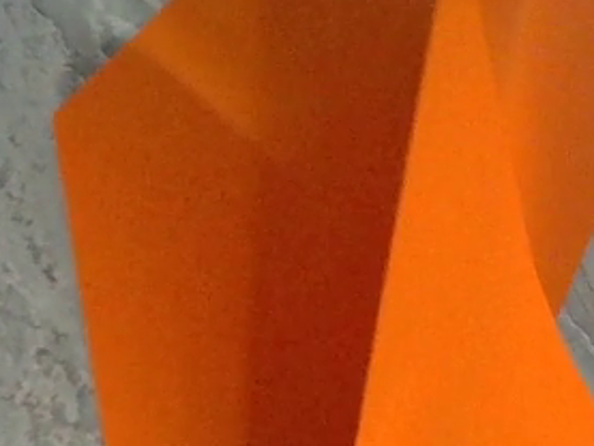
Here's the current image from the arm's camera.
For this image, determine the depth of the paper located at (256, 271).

About 14.7 centimeters

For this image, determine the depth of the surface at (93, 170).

About 14.7 centimeters

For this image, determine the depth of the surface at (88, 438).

About 12.8 centimeters

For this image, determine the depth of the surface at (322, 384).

About 14.0 centimeters

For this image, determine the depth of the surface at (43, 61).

About 15.3 centimeters

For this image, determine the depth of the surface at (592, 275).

About 17.3 centimeters

